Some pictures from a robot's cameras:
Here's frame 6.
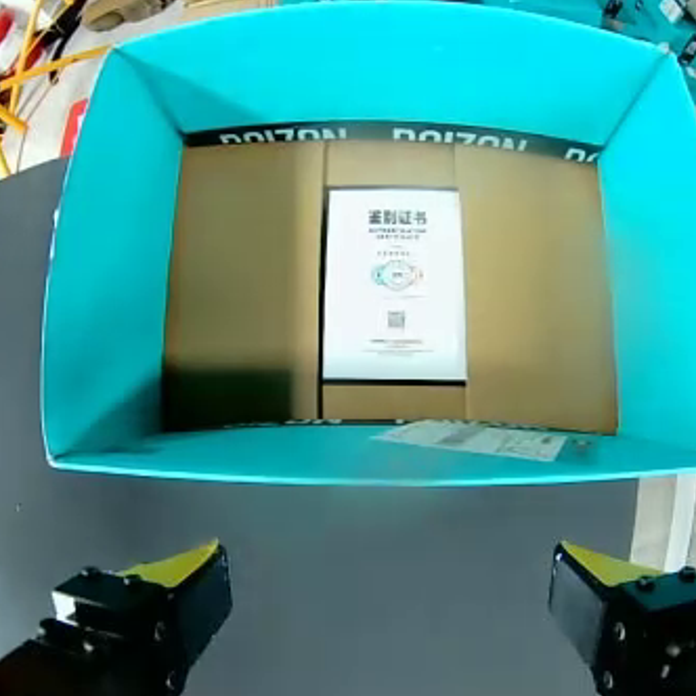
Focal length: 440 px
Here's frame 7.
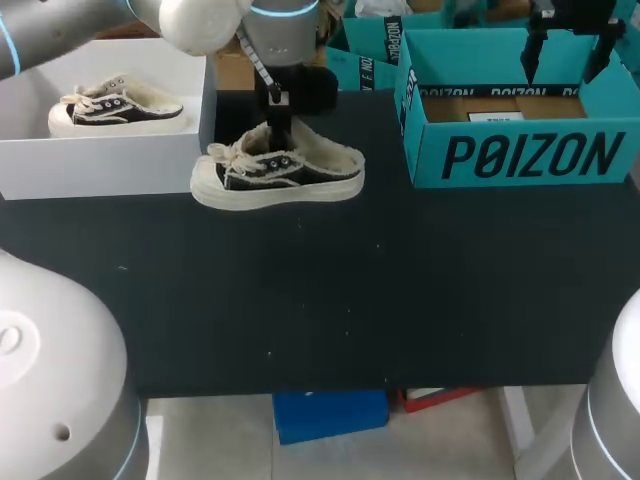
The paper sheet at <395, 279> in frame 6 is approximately 113mm in width.
